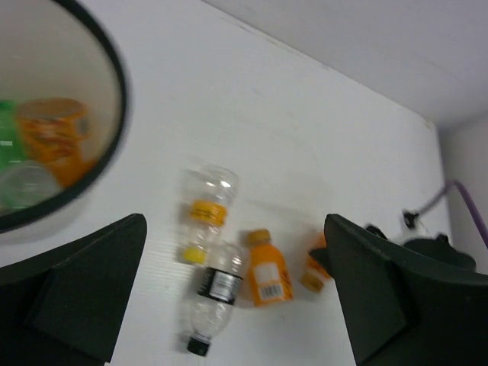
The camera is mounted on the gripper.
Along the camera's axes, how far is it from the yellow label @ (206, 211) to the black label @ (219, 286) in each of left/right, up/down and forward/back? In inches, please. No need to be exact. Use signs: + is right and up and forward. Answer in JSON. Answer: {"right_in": 1, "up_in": -4, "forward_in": -1}
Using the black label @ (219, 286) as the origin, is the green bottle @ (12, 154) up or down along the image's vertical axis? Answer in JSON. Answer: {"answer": "up"}
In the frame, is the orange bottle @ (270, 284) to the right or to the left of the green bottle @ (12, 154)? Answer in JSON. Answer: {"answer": "right"}
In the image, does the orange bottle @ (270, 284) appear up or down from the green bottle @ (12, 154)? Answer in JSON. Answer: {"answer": "down"}
